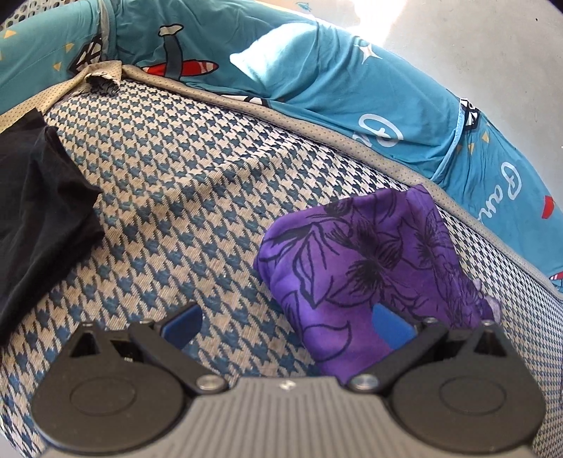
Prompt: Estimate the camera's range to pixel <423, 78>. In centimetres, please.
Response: 32.9

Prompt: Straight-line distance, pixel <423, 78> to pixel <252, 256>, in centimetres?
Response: 39.5

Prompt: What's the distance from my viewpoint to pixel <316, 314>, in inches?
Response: 6.6

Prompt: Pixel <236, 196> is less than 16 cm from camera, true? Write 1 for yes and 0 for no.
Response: 0

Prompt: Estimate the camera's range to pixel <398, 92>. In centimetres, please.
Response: 34.0

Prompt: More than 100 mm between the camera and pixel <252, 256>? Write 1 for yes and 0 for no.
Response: 1

